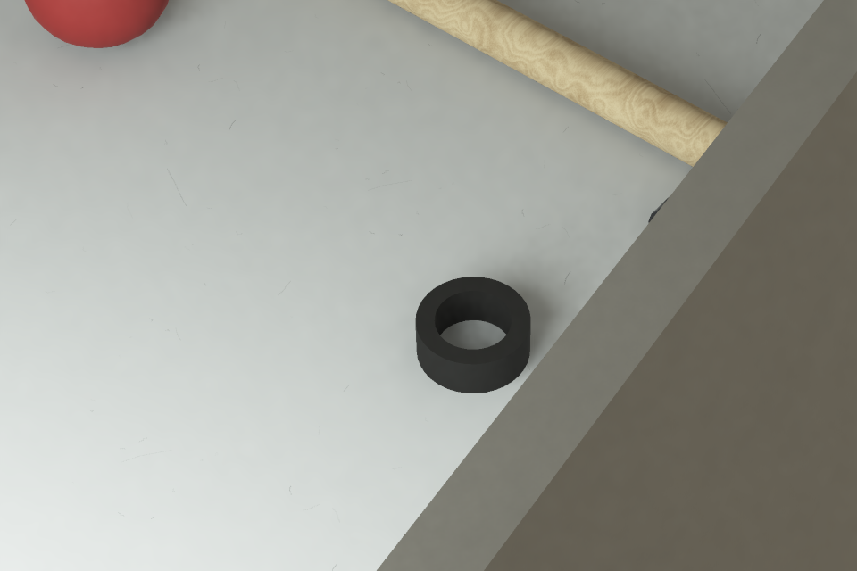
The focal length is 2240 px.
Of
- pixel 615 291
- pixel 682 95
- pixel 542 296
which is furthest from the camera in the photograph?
pixel 682 95

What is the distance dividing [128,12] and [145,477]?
0.800ft

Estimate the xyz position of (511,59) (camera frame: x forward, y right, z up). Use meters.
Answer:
(1.039, 0.038, 0.105)

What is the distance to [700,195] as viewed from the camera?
1.854 feet

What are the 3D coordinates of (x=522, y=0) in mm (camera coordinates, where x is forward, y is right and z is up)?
(1087, 46, 138)

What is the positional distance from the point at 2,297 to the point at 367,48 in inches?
8.61

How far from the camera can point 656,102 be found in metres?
1.002

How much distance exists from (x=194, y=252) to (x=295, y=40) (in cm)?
14.1

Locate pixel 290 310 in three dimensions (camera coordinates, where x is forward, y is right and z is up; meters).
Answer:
(0.959, -0.059, -0.010)

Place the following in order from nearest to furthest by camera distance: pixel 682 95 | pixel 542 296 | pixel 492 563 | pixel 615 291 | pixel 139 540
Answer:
pixel 492 563 → pixel 615 291 → pixel 139 540 → pixel 542 296 → pixel 682 95

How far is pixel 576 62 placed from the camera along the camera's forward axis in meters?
1.021

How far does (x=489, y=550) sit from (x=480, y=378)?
425 millimetres

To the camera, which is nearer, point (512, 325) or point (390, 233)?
point (512, 325)

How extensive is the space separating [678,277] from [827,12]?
107mm

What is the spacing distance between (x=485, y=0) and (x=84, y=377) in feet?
0.876

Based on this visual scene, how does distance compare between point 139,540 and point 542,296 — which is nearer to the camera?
point 139,540

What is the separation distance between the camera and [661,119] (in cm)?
99.9

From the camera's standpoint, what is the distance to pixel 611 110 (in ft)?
3.322

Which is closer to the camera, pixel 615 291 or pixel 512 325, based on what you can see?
pixel 615 291

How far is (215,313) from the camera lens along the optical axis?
37.72 inches

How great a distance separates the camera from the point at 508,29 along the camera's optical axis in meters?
1.038

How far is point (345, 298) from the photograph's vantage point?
96.2 centimetres

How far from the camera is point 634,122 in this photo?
3.304ft
